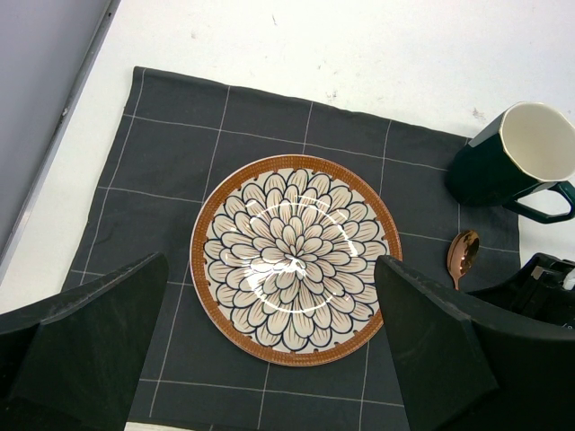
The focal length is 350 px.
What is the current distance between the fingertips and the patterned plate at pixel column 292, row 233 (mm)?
approx. 219 mm
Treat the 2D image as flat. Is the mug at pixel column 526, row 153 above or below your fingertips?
above
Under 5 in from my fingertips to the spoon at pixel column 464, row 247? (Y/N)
N
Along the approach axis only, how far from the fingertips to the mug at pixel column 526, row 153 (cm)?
approx. 18.8 cm
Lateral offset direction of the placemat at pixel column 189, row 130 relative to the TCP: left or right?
left
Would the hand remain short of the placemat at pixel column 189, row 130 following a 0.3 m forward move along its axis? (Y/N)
N
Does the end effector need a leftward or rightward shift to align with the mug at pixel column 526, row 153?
right
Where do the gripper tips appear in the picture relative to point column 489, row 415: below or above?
above
